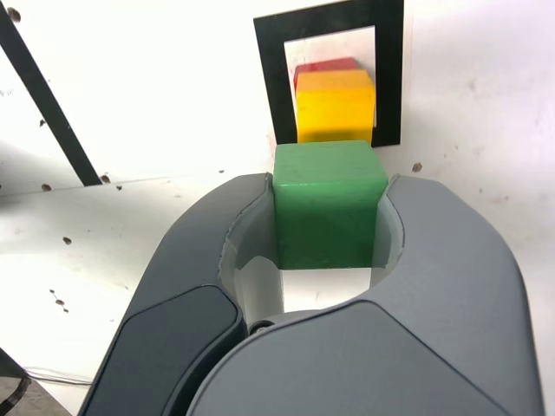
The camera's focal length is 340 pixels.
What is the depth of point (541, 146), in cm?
25.9
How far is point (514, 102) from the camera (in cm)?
24.3
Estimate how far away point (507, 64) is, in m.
0.229
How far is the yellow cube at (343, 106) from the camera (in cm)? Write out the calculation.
Physical size ≈ 3.9 cm
Endpoints: (297, 106), (375, 106)
Size in the image = 375 − 297 = 78 px
Depth = focal length × physical size / size in the image = 340 × 3.9 / 78 = 17.0 cm
